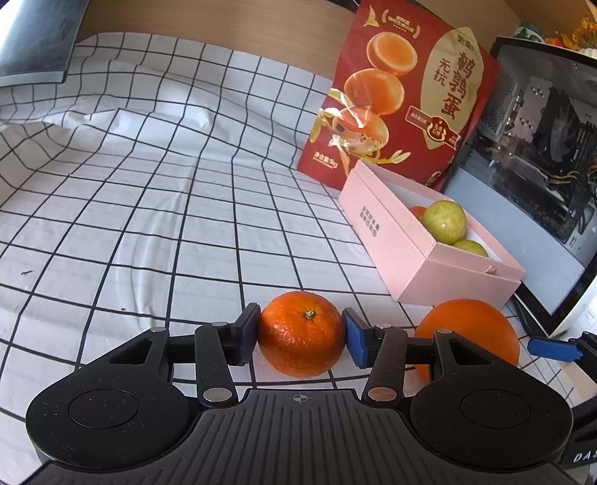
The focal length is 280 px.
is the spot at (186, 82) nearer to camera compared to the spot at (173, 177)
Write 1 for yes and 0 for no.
0
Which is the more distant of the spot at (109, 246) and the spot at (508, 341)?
spot at (109, 246)
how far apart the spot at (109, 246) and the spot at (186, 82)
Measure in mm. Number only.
289
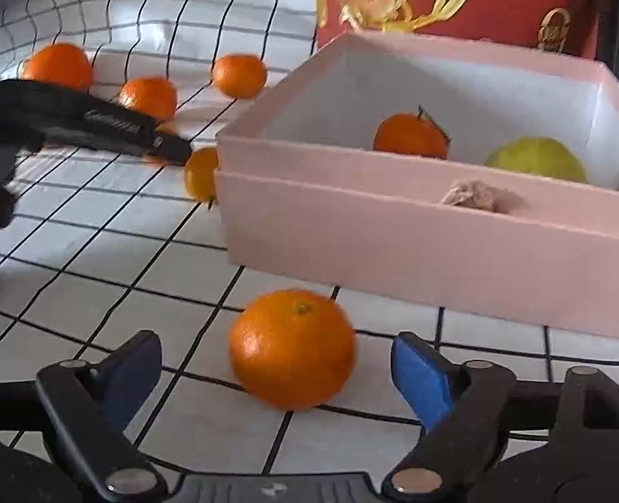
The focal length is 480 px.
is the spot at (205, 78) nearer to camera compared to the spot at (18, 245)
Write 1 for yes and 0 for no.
0
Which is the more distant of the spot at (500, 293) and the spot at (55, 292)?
spot at (55, 292)
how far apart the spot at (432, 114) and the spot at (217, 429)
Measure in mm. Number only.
274
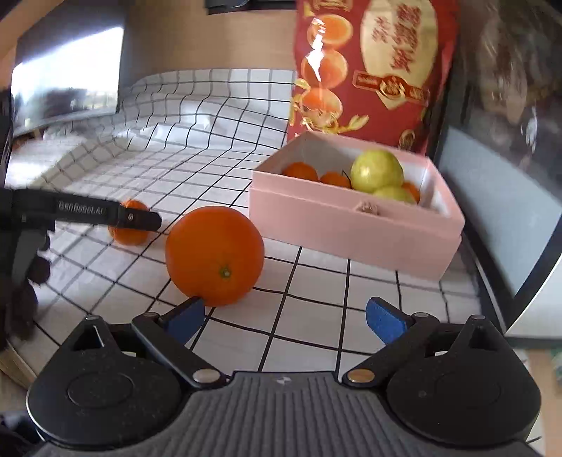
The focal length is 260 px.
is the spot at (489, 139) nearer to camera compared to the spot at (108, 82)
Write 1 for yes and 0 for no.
1
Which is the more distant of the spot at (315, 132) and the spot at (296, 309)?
spot at (315, 132)
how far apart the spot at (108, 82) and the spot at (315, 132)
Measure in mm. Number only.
458
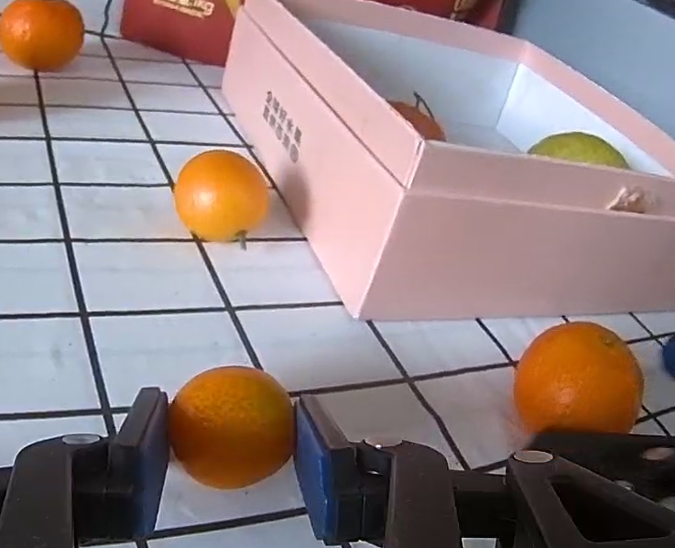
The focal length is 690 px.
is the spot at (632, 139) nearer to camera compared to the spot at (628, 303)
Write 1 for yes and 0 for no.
0
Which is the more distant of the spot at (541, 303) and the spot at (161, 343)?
spot at (541, 303)
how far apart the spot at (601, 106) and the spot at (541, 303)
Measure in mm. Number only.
165
